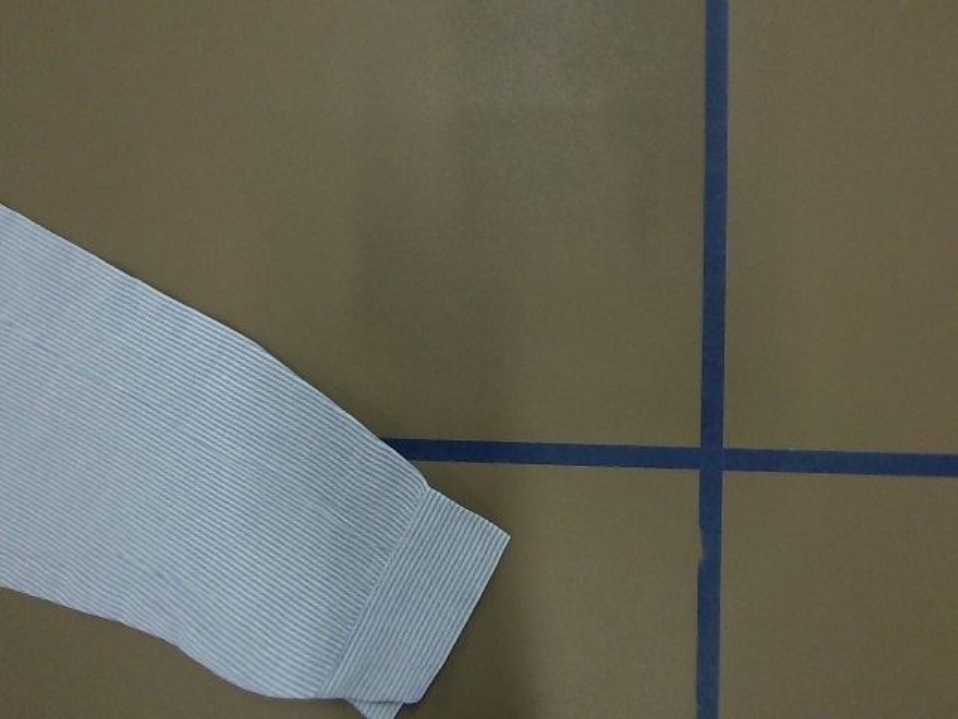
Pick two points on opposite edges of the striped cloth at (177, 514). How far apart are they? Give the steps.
Physical span: about 14.3 cm
Edges: (120, 621), (265, 354)
Span in pixels = sqrt((265 - 120)^2 + (621 - 354)^2) = 304 px
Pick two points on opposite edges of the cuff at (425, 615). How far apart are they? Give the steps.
Physical span: about 4.3 cm
Edges: (374, 588), (459, 633)
Span in pixels = sqrt((459 - 374)^2 + (633 - 588)^2) = 96 px
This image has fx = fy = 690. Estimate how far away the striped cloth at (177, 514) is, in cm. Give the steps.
Depth = focal length * physical span / span in pixels = 690 * 14.3 / 304 = 32.5 cm
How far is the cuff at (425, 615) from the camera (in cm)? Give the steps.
Depth = focal length * physical span / span in pixels = 690 * 4.3 / 96 = 30.9 cm
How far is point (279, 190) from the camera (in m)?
0.327
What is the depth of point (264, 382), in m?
0.322
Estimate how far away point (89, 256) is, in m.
0.332
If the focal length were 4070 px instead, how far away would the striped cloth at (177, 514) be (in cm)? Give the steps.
Depth = focal length * physical span / span in pixels = 4070 * 14.3 / 304 = 191.5 cm
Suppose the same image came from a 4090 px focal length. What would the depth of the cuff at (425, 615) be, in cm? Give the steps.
Depth = focal length * physical span / span in pixels = 4090 * 4.3 / 96 = 183.2 cm
